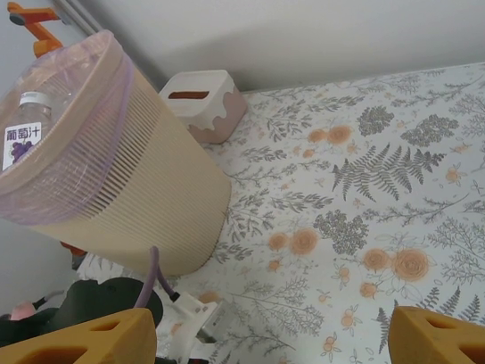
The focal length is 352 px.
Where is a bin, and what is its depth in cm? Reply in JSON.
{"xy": [119, 198], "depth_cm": 41.2}
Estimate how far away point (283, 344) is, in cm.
43.1
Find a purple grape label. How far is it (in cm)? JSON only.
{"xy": [29, 127], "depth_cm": 44.5}
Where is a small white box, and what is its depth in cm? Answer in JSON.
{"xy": [202, 105], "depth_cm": 66.6}
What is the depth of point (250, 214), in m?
0.575
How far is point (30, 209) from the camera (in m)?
0.385
